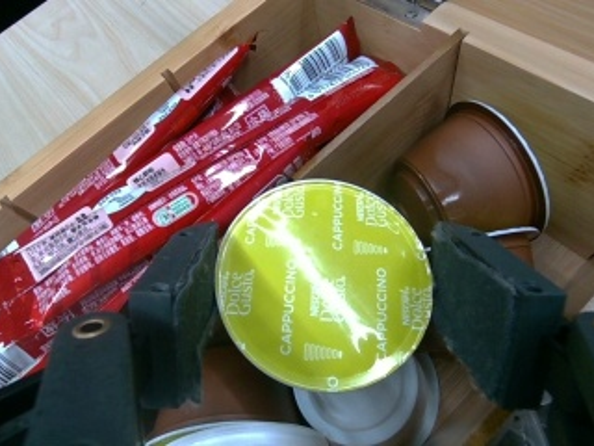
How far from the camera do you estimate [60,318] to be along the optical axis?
107 millimetres

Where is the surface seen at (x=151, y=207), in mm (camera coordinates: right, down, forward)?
(-41, -4, 113)

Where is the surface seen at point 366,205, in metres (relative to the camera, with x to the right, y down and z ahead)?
(0.015, -0.004, 0.090)

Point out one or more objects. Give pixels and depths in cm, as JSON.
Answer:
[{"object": "shiny yellow-green foil lid", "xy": [325, 281], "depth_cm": 8.5}, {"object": "brown capsule", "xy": [472, 171], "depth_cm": 12.1}]

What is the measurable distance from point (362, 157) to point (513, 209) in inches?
1.83

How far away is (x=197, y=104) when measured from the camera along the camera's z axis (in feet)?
0.436

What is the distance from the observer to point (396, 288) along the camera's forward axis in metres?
0.085

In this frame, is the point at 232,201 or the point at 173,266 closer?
the point at 173,266

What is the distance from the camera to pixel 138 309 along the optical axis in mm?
65

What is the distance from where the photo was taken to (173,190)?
0.116 meters

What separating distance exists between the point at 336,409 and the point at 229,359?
33 millimetres

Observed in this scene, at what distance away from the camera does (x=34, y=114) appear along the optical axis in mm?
268

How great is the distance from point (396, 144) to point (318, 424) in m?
0.090

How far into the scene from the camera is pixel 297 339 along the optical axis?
0.081m

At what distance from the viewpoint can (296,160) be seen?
125 millimetres

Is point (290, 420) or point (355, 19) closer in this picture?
point (290, 420)

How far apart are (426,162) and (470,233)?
0.157ft
